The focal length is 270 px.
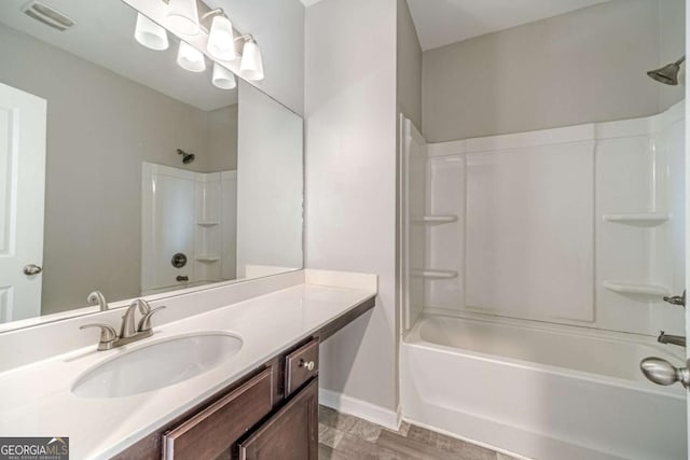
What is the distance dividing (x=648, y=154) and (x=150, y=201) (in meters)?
2.69

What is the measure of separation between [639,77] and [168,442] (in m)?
2.86

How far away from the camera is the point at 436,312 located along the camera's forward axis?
219 cm

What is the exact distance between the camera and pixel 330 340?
1.73 m

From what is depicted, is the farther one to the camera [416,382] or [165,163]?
[416,382]

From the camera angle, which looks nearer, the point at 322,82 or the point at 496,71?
the point at 322,82

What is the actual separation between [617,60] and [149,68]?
8.75 ft

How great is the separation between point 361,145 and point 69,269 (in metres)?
1.38

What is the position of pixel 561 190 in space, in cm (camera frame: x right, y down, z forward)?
(148, -27, 186)

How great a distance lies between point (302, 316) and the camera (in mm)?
1106

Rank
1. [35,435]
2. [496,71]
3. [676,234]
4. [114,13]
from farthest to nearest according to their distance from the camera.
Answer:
[496,71] > [676,234] > [114,13] > [35,435]

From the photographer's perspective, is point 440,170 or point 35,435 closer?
point 35,435

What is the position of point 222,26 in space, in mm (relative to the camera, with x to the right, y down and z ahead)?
(-546, -910, 1217)

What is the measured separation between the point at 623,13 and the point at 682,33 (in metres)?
0.35

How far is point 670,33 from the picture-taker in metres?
1.62

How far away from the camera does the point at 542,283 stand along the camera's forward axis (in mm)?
1903

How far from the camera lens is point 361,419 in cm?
161

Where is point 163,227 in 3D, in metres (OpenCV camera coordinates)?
(-0.75, -0.01, 1.13)

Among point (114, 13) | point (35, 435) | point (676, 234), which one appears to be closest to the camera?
point (35, 435)

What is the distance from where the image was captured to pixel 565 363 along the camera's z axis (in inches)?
69.4

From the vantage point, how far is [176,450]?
525 millimetres

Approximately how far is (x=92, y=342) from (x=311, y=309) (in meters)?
0.72

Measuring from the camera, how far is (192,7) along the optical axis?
3.59 ft
